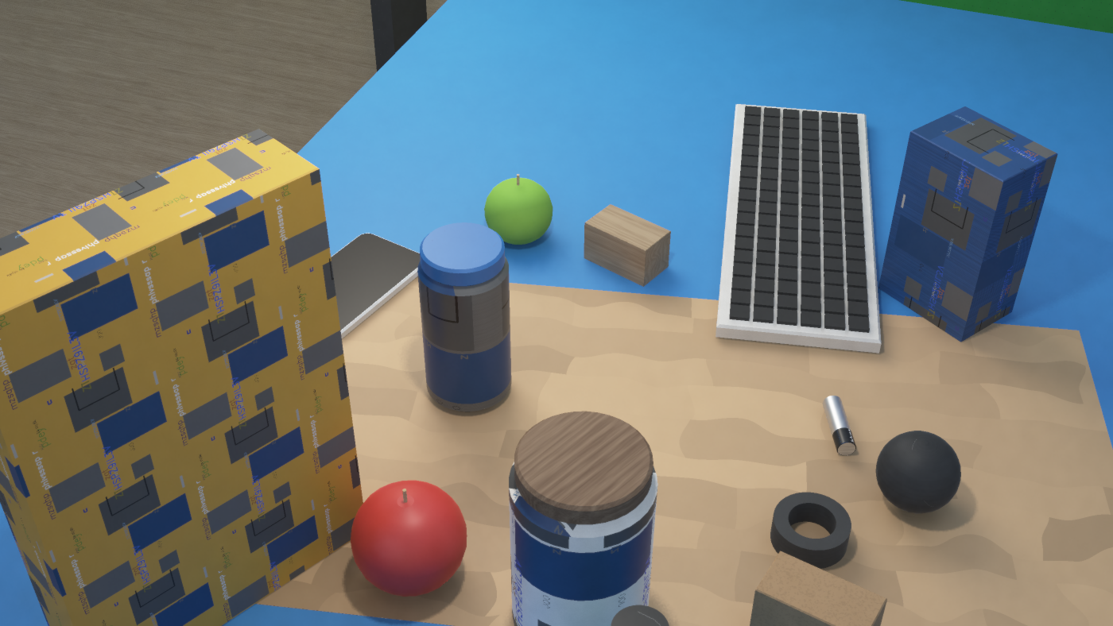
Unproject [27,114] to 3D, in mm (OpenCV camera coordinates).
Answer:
(-1135, -425, 2785)

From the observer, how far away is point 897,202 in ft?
3.427

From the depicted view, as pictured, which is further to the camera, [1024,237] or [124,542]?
[1024,237]

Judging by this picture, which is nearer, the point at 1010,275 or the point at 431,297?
the point at 431,297

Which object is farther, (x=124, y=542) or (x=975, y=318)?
(x=975, y=318)

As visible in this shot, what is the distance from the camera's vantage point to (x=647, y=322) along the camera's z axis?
106.6 cm

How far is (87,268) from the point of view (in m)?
0.633

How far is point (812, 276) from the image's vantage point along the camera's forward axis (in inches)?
42.79

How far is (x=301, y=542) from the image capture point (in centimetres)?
84.5

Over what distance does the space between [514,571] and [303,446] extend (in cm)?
15.1

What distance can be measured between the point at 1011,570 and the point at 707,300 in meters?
0.338

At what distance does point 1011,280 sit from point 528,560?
0.509 metres

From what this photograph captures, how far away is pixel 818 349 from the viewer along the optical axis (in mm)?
1041

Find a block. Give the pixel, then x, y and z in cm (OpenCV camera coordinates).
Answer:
(626, 245), at (5.9, -5.7, 109.0)

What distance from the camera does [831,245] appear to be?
112.5cm

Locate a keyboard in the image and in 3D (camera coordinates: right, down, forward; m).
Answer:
(800, 232), at (0.214, -0.071, 1.142)

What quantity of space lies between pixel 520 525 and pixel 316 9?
2644 millimetres

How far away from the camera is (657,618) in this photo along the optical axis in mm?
664

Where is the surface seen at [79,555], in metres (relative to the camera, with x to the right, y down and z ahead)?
(-0.262, 0.133, 0.712)
